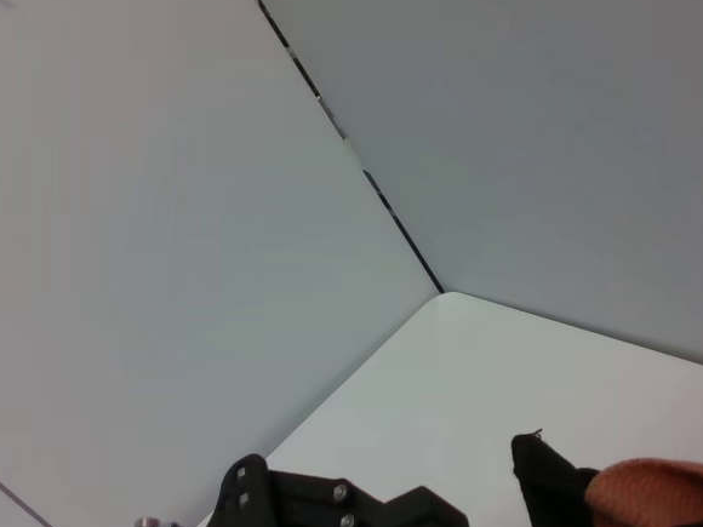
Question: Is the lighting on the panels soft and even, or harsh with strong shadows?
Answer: Soft and fairly even

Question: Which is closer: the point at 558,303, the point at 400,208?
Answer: Should be the point at 558,303.

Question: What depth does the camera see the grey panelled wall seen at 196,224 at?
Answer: I'd estimate 61.6 cm.

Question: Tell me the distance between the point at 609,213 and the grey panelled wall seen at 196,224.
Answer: My estimate is 33.1 cm.

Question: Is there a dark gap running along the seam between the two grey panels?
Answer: Yes, there is.

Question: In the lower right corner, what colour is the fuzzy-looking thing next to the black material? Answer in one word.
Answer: Orange

